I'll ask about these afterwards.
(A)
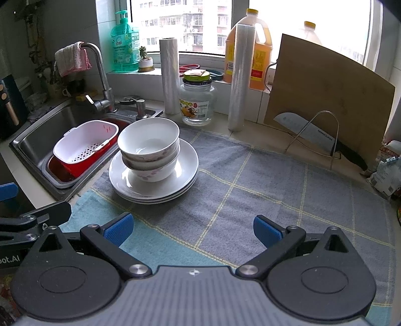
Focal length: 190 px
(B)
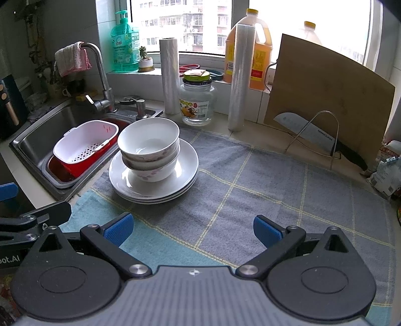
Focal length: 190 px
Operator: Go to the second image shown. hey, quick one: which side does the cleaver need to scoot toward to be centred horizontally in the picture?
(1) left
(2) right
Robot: (1) left
